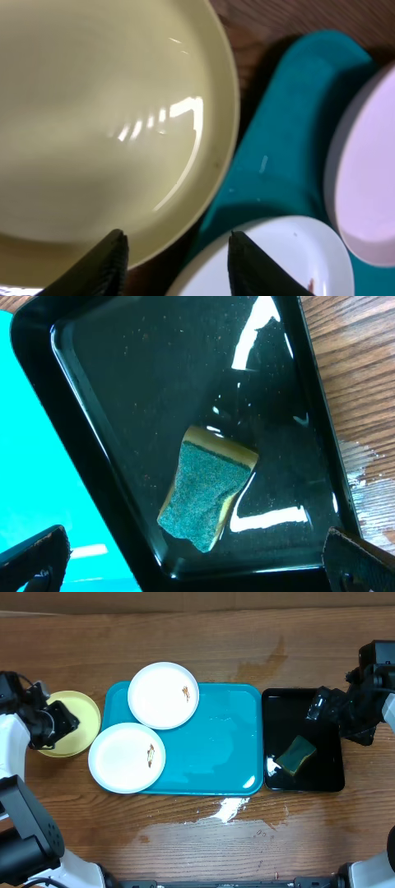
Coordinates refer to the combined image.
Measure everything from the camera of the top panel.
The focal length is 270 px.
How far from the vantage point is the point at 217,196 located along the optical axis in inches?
6.96

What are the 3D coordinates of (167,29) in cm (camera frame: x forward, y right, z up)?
(15.9, -1.8, 7.1)

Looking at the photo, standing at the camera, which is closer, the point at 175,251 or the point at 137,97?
the point at 137,97

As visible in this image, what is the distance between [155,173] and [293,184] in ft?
0.371

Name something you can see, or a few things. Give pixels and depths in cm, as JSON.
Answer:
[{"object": "plate", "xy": [62, 123], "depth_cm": 14.3}, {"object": "tray", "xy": [276, 165], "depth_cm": 20.6}]

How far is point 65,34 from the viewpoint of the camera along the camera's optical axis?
0.137 meters

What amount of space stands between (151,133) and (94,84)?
1.70 inches

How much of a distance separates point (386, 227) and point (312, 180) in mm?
111

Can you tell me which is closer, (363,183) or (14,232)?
(14,232)

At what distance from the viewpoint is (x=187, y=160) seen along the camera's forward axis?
174 millimetres

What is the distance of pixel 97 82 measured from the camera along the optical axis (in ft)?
0.483

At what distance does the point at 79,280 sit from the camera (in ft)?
0.192

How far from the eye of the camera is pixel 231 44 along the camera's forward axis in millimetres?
178

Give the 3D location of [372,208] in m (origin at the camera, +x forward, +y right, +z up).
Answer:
(0.257, 0.161, -0.056)

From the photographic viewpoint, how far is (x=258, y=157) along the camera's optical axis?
19.8cm

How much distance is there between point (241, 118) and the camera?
0.189m

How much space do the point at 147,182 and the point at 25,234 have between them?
0.075 metres

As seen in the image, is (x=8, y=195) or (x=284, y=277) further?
(x=8, y=195)
